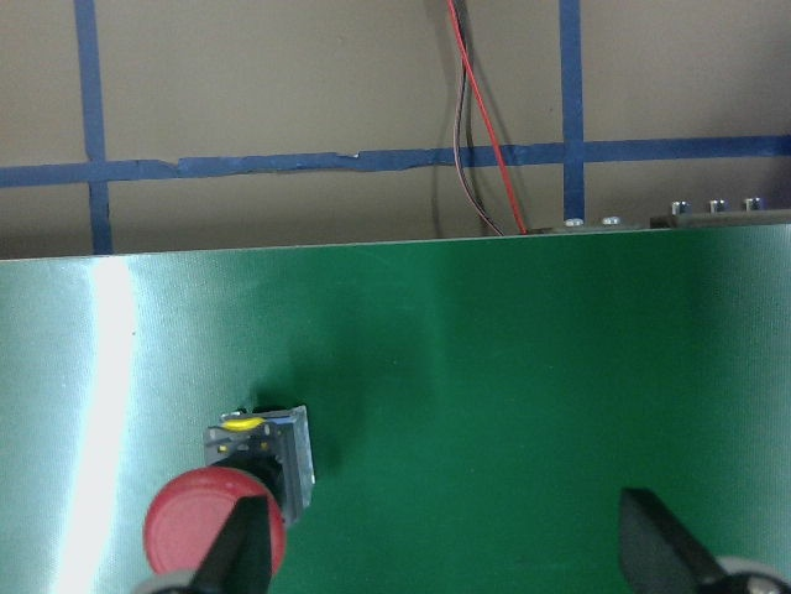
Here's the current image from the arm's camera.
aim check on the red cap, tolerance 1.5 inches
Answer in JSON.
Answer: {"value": false}
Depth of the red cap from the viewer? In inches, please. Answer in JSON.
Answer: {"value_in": 6.8}
